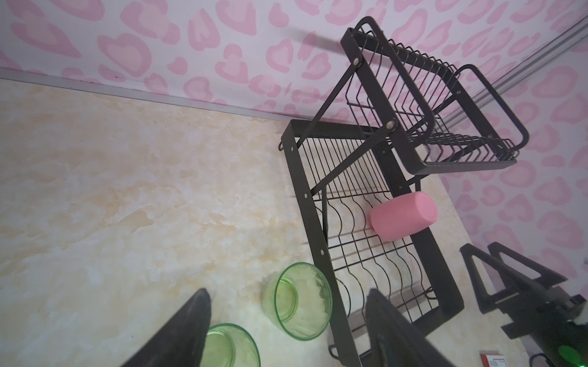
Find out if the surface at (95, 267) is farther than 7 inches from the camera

yep

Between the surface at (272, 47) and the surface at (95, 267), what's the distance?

They're about 428 millimetres apart.

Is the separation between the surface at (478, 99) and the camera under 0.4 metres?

nope

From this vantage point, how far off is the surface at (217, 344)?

Depth: 283 millimetres.

